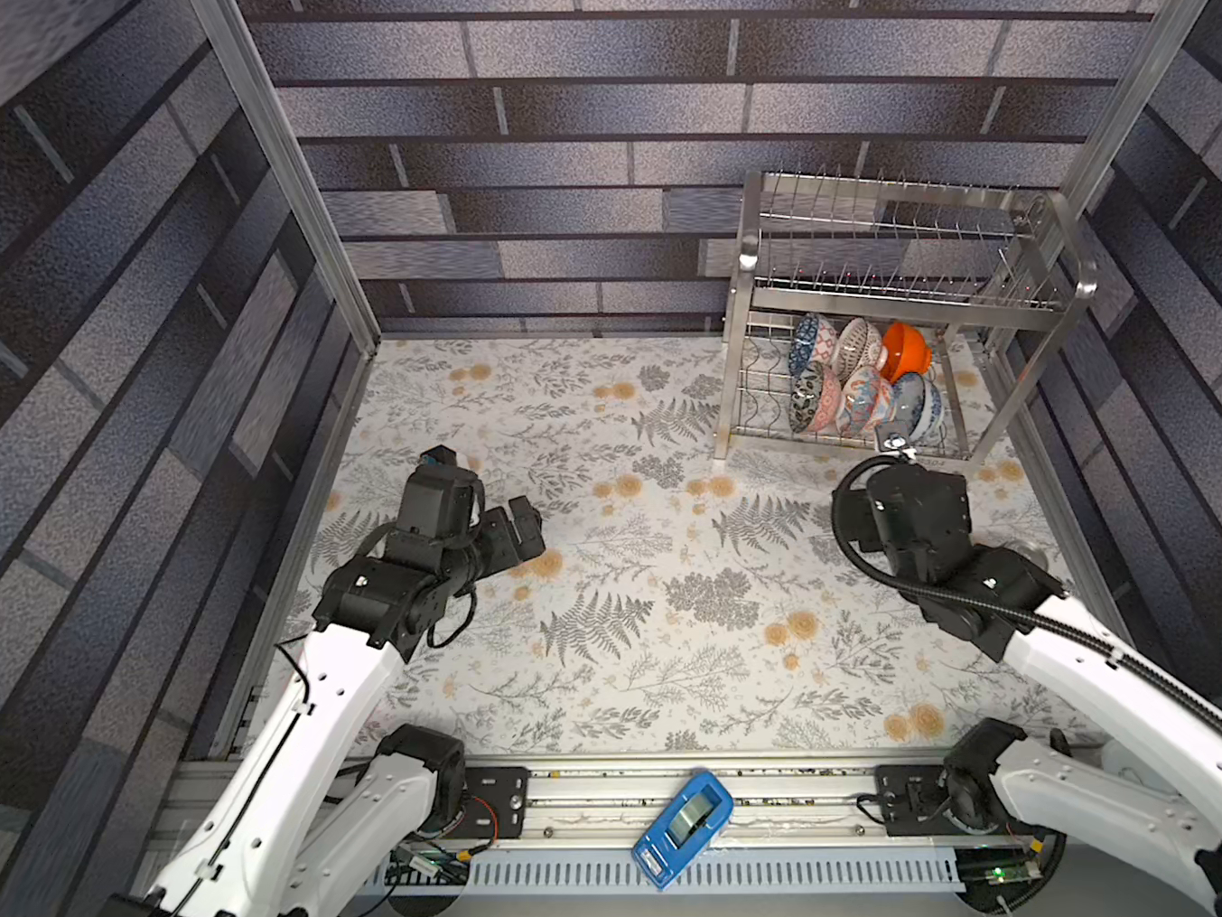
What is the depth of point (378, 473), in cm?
104.6
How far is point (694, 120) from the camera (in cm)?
96.0
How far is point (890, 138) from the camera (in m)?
0.985
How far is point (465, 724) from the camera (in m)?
0.815
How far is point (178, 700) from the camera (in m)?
0.781
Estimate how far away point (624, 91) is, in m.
0.927
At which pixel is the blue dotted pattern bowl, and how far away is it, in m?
(806, 332), 1.161 m
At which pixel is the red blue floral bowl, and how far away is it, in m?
(864, 406), 1.079 m
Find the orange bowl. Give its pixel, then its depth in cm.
(906, 350), 106.2 cm
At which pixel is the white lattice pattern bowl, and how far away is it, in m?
(851, 343), 1.158 m
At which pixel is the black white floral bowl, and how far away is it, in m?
(804, 388), 1.094 m
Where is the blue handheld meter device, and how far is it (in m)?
(697, 810), 0.702 m
